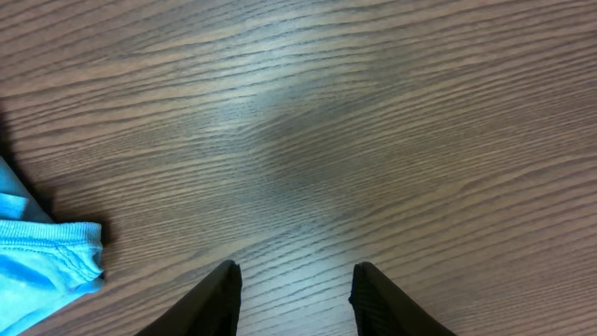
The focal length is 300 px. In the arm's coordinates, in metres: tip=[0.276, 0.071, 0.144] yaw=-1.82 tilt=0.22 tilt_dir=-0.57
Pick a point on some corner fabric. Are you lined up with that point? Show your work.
Corner fabric: pixel (50, 252)
Going straight down, the gripper lands at: (283, 169)
Offset right in the image ≈ -0.181 m
Offset up in the image ≈ -0.059 m
Image right, in the arm's axes = (cos(yaw), sin(yaw)) = (cos(-1.82), sin(-1.82)) = (-0.247, -0.969)
Image up, in the arm's axes = (-sin(yaw), cos(yaw)) = (0.969, -0.247)
Move = offset right × image right + offset up × image up = -0.181 × (-0.247, -0.969) + (-0.059) × (0.969, -0.247) = (-0.012, 0.190) m
Goal = tip + move = (0.276, 0.071) + (-0.012, 0.190) = (0.264, 0.261) m
Length of the move = √((-0.012)² + 0.190²) = 0.190 m
Lined up (within 0.02 m)? 0.190 ≥ 0.02, so no
